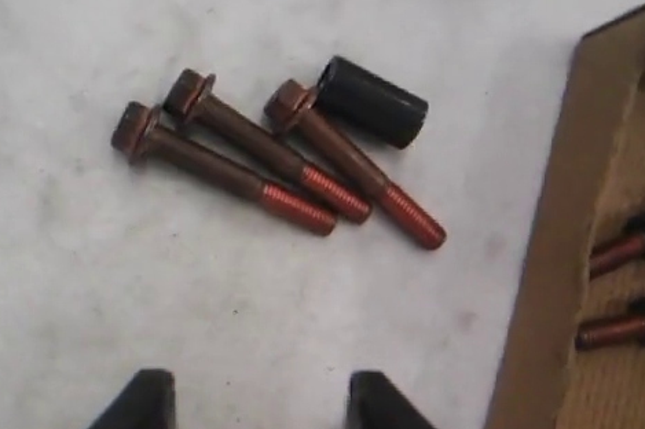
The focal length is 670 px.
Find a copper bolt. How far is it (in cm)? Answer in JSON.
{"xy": [290, 110], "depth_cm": 20.3}
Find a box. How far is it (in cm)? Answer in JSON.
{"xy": [605, 424], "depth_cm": 24.0}
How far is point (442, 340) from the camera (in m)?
0.229
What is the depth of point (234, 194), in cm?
21.0
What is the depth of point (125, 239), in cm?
20.6
